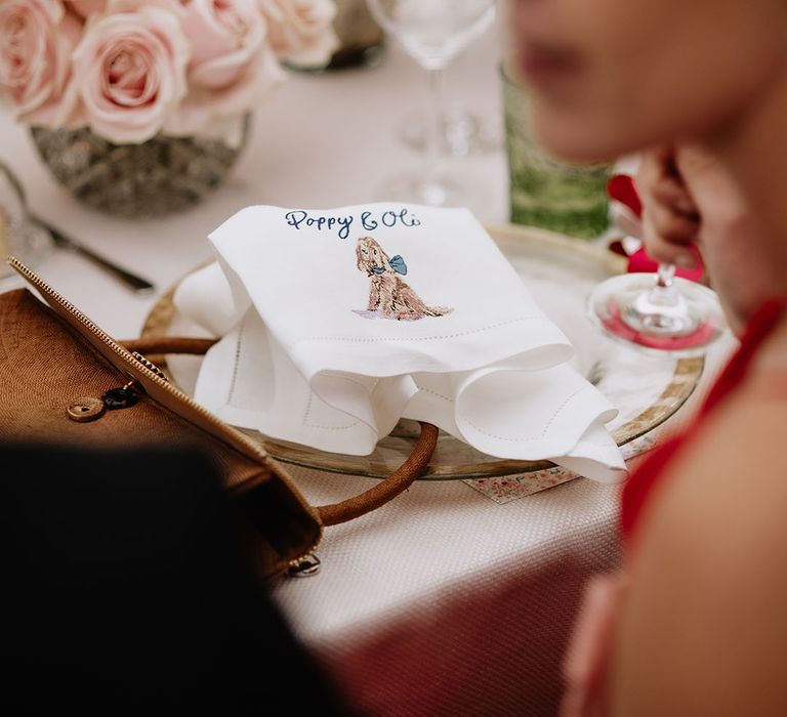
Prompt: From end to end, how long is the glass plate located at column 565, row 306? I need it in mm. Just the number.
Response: 285

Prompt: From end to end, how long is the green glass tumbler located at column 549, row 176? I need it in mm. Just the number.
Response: 132

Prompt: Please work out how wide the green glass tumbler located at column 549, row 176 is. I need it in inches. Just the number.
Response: 2.7

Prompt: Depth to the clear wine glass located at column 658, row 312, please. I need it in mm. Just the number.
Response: 955

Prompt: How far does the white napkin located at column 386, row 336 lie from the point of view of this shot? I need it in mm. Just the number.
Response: 835

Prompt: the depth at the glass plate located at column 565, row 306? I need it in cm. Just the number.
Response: 96.6

